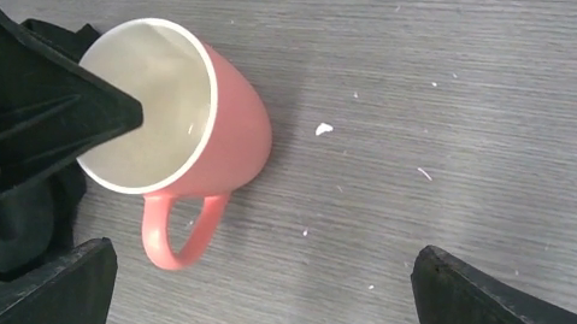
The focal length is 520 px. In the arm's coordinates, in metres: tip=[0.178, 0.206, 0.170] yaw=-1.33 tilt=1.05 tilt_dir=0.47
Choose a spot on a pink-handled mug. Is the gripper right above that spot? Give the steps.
Pink-handled mug: at (141, 66)
Where the gripper would land: (369, 261)
Error right in the picture: about -0.099 m
Error up in the picture: about 0.099 m
Picture right, in the arm's axes = (cos(yaw), sin(yaw)) = (cos(-1.33), sin(-1.33)) = (0.238, -0.971)
Picture up, in the arm's axes = (-sin(yaw), cos(yaw)) = (0.971, 0.238)
Move = error right * picture right + error up * picture up = -0.099 * (0.238, -0.971) + 0.099 * (0.971, 0.238) = (0.073, 0.120) m
Goal = tip + move = (0.178, 0.206) + (0.073, 0.120) = (0.251, 0.326) m
Length of the move = sqrt(0.073^2 + 0.120^2) = 0.140 m
Lined up (within 0.02 m)? 0.140 >= 0.02, so no
